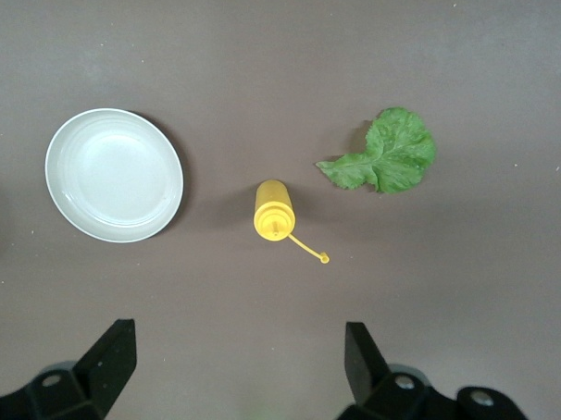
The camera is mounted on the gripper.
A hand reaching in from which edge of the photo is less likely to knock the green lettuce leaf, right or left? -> left
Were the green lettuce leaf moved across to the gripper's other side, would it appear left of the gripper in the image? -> yes
